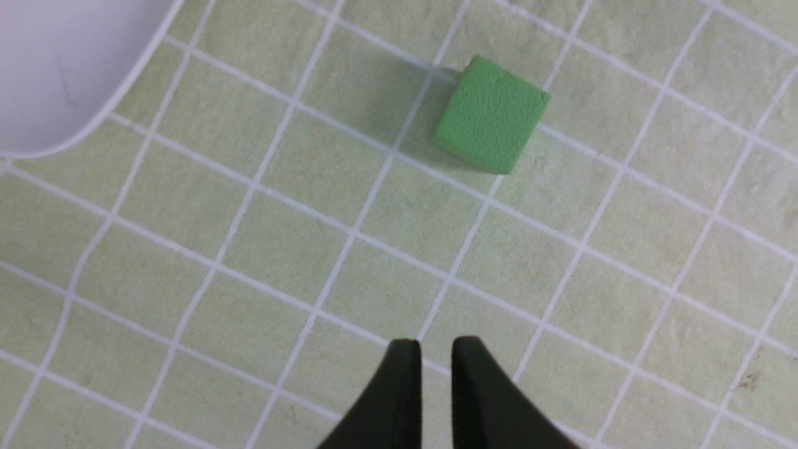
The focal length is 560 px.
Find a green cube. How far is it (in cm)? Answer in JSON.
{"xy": [497, 103], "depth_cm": 22.2}
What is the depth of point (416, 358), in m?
0.104
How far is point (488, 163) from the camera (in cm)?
22.5
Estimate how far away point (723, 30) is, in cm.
25.8
